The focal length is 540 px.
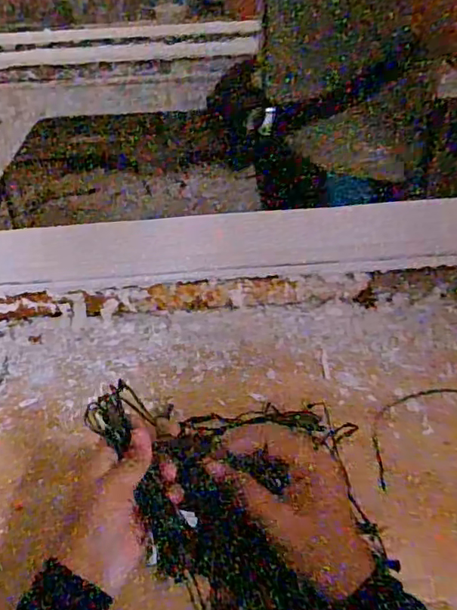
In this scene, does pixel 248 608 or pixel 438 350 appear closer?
pixel 248 608

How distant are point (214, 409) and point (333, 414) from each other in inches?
4.51

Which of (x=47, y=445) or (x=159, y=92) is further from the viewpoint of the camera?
(x=159, y=92)

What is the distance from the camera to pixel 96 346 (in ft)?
1.968

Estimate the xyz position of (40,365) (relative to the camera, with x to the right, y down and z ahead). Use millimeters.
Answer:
(-209, 67, 574)

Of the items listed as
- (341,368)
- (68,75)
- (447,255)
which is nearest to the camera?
(341,368)

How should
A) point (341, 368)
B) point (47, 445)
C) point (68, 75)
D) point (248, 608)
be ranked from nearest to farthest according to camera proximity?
point (248, 608), point (47, 445), point (341, 368), point (68, 75)

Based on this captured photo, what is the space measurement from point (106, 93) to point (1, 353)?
914 millimetres

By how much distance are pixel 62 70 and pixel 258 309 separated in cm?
93.5

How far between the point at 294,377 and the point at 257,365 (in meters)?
0.041

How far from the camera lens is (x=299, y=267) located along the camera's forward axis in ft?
2.119

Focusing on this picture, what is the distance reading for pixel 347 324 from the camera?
25.54 inches

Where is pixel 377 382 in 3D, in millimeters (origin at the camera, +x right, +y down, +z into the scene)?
(148, 81, 591)

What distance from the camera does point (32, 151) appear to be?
52.72 inches

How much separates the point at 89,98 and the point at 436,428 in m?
1.105

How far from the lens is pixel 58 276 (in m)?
0.614

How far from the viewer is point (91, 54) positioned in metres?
1.303

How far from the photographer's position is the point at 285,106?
2.628 feet

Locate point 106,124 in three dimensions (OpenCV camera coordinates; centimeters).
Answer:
(-29.6, -43.2, 127.0)

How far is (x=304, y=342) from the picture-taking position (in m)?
0.625

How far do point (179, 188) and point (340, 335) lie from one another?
0.765 meters

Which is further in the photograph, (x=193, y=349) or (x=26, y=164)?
(x=26, y=164)

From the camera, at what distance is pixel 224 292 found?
64.0 cm
